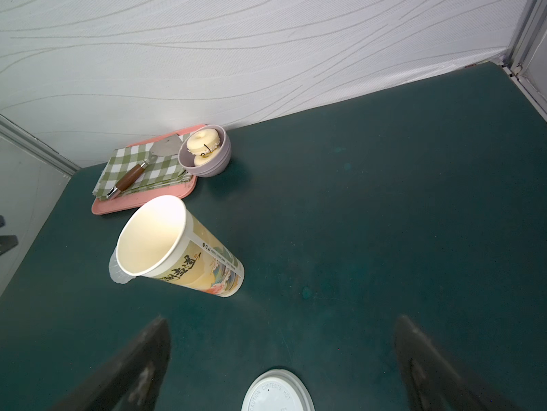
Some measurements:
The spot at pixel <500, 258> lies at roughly 29.2 cm from the camera.
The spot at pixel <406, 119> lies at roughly 44.9 cm from the camera.
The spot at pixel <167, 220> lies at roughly 27.9 cm from the camera.
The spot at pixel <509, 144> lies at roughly 36.3 cm from the camera.
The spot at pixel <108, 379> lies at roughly 6.8 cm from the camera.
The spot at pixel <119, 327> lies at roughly 41.3 cm from the camera.
